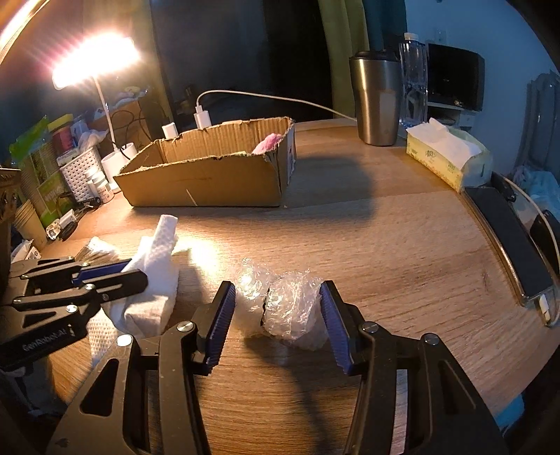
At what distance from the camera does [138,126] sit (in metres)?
0.414

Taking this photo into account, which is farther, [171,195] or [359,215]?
[171,195]

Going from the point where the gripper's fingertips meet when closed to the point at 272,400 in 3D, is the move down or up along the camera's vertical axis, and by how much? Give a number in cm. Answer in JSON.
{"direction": "down", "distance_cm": 6.6}

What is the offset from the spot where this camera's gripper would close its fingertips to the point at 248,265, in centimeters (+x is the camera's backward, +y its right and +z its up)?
(-1.6, -2.1, 1.1)

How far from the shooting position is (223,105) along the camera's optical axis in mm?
720

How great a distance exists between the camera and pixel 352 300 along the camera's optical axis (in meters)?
0.141

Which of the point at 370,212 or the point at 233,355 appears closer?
the point at 233,355

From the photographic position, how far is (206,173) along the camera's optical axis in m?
0.214

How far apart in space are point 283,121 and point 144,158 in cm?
24.9

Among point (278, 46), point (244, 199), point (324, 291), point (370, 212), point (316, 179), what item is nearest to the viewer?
point (324, 291)

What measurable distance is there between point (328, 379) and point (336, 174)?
236 mm

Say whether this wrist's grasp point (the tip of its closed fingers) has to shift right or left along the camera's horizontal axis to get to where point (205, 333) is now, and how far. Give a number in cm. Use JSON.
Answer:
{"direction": "left", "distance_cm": 2.9}

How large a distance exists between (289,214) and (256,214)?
0.037 meters

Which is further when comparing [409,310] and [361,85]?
[361,85]

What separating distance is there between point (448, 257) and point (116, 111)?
25.11 inches

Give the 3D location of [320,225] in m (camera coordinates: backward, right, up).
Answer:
(-0.203, 0.042, 0.003)

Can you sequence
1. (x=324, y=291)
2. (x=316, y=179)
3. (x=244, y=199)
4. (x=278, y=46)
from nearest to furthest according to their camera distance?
1. (x=324, y=291)
2. (x=244, y=199)
3. (x=316, y=179)
4. (x=278, y=46)

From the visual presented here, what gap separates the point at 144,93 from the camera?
0.433 metres

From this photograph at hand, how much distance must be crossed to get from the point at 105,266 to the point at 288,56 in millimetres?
944

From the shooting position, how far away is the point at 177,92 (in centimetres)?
59.2

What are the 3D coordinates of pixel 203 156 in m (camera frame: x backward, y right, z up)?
(-0.341, -0.126, 0.124)

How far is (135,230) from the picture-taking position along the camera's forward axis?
0.832 feet

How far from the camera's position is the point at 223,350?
0.415ft

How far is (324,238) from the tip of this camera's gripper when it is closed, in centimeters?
8.0

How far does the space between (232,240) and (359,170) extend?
191mm

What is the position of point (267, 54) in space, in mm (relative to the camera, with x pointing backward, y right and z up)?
(-657, -37, 701)

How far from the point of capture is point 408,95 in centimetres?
34.0
